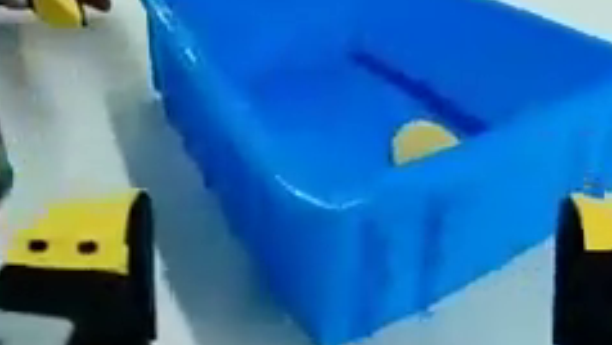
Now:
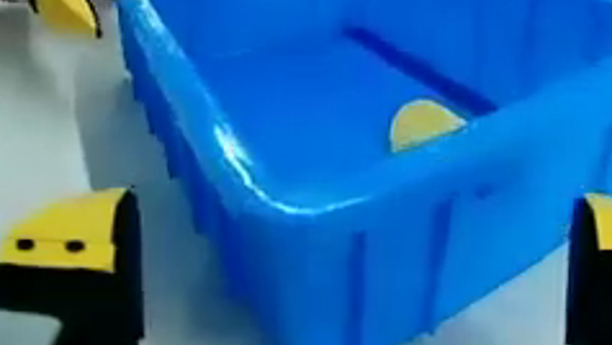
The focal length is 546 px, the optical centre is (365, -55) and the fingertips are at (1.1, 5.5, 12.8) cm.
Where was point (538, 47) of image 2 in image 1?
[523, 76]
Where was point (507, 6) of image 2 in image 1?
[496, 38]
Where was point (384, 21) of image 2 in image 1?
[387, 48]
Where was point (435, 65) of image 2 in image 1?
[434, 88]
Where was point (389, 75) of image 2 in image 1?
[393, 96]
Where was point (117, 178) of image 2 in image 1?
[156, 184]
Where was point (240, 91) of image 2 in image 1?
[263, 107]
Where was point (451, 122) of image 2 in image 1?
[447, 141]
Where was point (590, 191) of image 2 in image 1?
[574, 193]
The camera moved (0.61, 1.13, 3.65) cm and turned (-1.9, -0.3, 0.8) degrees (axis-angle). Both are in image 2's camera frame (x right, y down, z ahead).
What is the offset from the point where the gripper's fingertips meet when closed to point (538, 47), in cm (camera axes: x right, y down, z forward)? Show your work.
Match in image 1: (523, 76)
Lens distortion: small
With the camera's turn undone = (523, 76) rotated by (1.9, 0.3, -0.8) degrees = (527, 55)
Shift in x = 527 − 538 = -11 px
Pixels from centre = 527 − 365 = 162 px
Depth = (focal length × move right − pixels from centre × move ahead) / shift = (546 × 0.61 − 162 × 3.65) / (-11) = (333.06 − 591.3) / (-11) = -258.24 / (-11) = 23.5 cm
Right of the camera ≈ 7.8 cm
Down from the camera ≈ 4.6 cm
Offset = (right, down, depth) − fingertips = (7.8, 4.6, 23.5) − (1.1, 5.5, 12.8) = (6.7, -0.9, 10.7) cm
Is that point where the fingertips would close? no
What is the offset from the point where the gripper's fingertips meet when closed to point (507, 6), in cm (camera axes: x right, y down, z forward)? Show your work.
Match in image 1: (496, 38)
Lens distortion: too large to triangulate
Depth by eye ≈ 24.7 cm
Right of the camera ≈ 6.6 cm
Down from the camera ≈ 2.8 cm
Offset = (right, down, depth) − fingertips = (6.6, 2.8, 24.7) − (1.1, 5.5, 12.8) = (5.5, -2.7, 11.9) cm
Is that point where the fingertips would close? no
